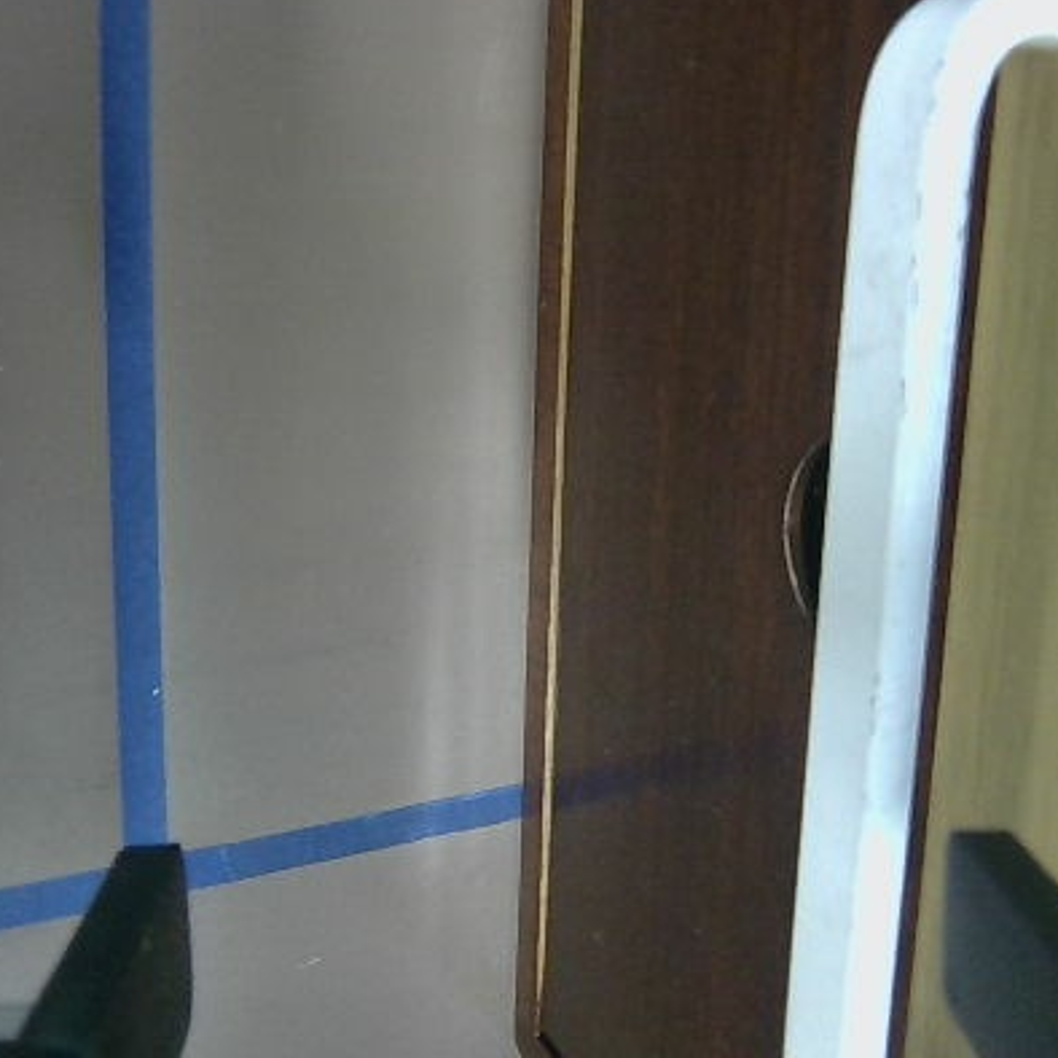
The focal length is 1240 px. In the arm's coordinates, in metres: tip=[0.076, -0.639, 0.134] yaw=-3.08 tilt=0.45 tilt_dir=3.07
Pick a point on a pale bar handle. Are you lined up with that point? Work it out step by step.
Pale bar handle: at (911, 522)
Spot straight below the gripper: (258, 582)
Gap right in the image ≈ 0.038 m
Gap up in the image ≈ 0.045 m
Image right, in the arm's axes = (cos(yaw), sin(yaw)) = (cos(-3.08), sin(-3.08)) = (-0.998, -0.062)
Image up, in the arm's axes = (-sin(yaw), cos(yaw)) = (0.062, -0.998)
Move = gap right * image right + gap up * image up = 0.038 * (-0.998, -0.062) + 0.045 * (0.062, -0.998) = (-0.035, -0.047) m
Target = tip + move = (0.076, -0.639) + (-0.035, -0.047) = (0.041, -0.686) m
Length of the move = sqrt((-0.035)^2 + (-0.047)^2) = 0.059 m
Lined up (within 0.02 m)? 0.059 >= 0.02, so no
